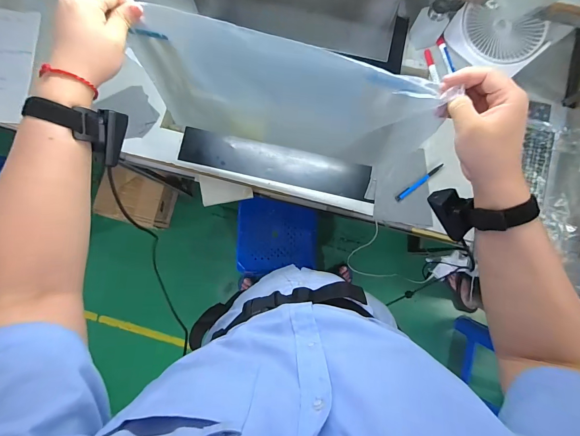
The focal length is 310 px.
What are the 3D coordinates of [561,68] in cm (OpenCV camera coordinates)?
(65.9, -36.2, 74.4)

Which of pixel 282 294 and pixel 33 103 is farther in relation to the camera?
pixel 282 294

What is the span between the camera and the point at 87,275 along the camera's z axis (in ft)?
4.767

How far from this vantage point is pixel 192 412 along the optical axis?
223 mm

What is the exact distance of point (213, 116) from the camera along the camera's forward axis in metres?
0.548

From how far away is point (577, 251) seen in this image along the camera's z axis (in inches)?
28.13

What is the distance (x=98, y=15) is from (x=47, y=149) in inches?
6.40

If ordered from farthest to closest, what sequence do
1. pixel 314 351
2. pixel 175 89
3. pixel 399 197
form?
pixel 399 197
pixel 175 89
pixel 314 351

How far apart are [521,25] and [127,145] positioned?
88.9 centimetres

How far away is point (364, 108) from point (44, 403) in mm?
432

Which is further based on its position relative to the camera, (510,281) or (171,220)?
(171,220)

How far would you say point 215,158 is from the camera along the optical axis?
750 mm

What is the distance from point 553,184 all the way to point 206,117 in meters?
0.815

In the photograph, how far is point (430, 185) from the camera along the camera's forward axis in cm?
74.0

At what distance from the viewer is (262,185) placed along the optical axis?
0.734 m

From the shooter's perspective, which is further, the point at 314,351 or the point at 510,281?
the point at 510,281

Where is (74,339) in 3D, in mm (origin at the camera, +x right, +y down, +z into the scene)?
(-184, 104, 263)

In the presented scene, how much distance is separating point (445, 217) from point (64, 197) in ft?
1.447

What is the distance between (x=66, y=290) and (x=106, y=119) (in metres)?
0.206

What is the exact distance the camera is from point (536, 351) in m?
0.350

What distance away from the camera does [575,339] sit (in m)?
0.330

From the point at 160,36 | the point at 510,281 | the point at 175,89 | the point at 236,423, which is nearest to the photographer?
the point at 236,423

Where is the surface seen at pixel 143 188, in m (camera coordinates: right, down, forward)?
(-0.673, -0.134, 1.409)
